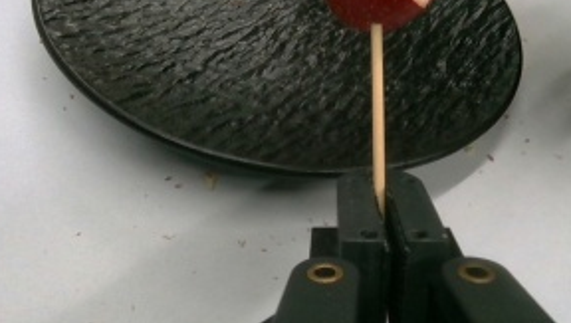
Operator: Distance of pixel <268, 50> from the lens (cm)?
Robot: 18.7
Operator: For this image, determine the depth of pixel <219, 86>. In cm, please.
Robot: 16.7
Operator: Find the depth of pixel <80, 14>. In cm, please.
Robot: 17.1
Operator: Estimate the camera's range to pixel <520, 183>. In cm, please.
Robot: 16.9
